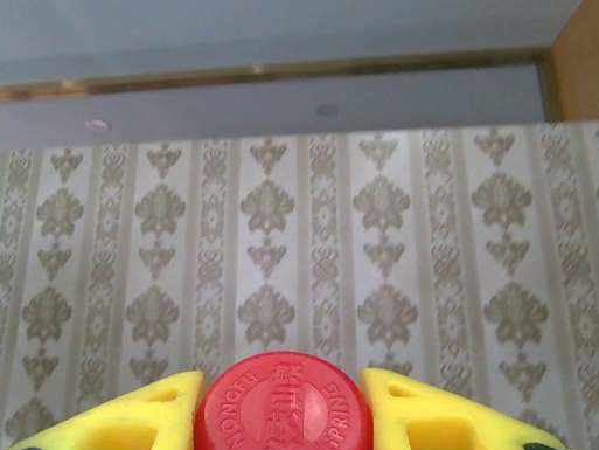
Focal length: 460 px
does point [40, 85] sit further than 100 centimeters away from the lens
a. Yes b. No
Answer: a. Yes
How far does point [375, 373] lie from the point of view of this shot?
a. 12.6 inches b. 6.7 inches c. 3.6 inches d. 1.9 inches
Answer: c. 3.6 inches
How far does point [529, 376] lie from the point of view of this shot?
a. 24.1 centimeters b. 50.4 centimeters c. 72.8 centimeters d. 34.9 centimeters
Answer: b. 50.4 centimeters
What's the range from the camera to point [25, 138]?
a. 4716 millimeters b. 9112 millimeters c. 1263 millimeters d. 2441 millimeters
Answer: d. 2441 millimeters
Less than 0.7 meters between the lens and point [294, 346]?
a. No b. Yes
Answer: b. Yes
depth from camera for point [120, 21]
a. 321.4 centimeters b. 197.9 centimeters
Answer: b. 197.9 centimeters
